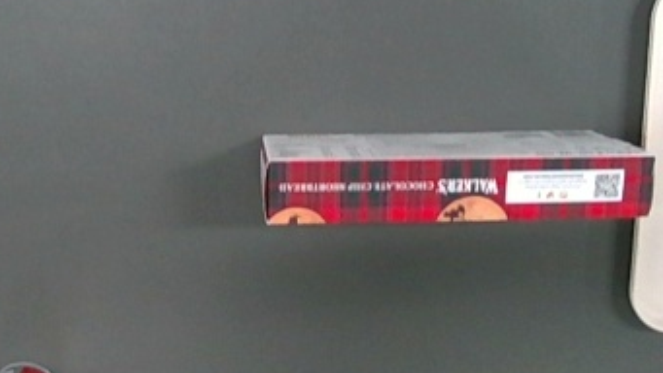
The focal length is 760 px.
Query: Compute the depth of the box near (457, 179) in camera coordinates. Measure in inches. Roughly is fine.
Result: Around 18 in
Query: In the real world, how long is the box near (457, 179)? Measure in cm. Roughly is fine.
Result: Around 24 cm
